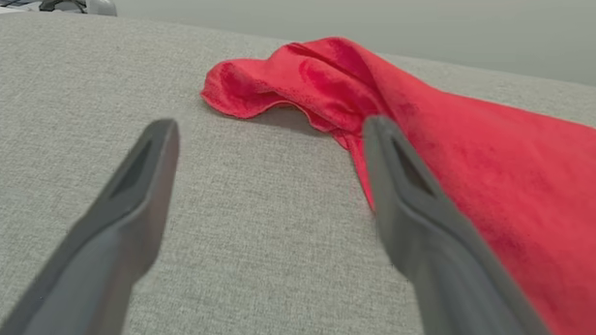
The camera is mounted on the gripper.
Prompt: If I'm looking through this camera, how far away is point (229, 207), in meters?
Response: 0.264 meters or so.

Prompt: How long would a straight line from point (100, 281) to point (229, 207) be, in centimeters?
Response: Estimated: 19.6 centimeters.

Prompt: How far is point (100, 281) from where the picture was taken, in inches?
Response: 2.7 inches.

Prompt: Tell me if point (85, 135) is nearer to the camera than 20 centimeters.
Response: No.

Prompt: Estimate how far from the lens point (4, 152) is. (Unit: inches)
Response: Looks like 10.7 inches.

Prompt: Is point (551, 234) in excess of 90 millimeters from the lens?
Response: Yes.

